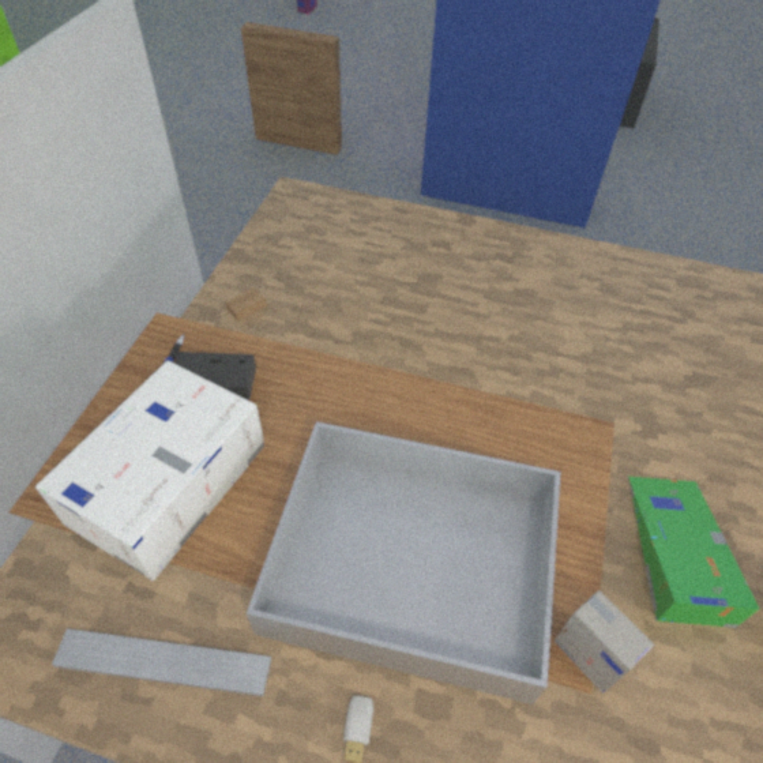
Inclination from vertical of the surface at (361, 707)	86 degrees
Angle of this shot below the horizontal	51 degrees
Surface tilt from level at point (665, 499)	17 degrees
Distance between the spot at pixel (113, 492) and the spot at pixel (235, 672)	169 mm
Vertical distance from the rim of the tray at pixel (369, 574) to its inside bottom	44 mm
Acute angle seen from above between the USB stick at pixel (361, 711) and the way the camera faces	7 degrees
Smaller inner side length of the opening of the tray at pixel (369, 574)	171 mm
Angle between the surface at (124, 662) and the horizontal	0 degrees
